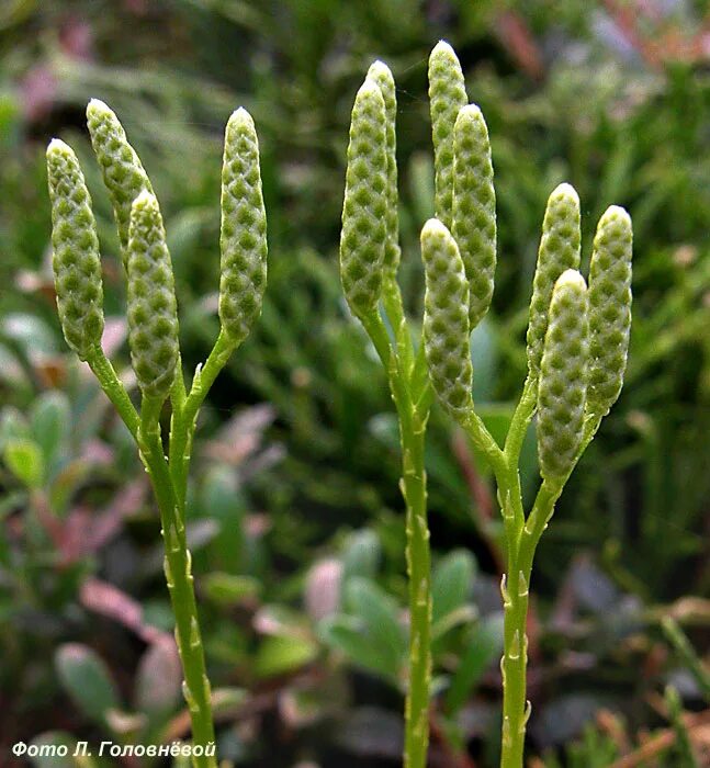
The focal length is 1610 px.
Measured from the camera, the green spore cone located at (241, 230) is 6 in away.
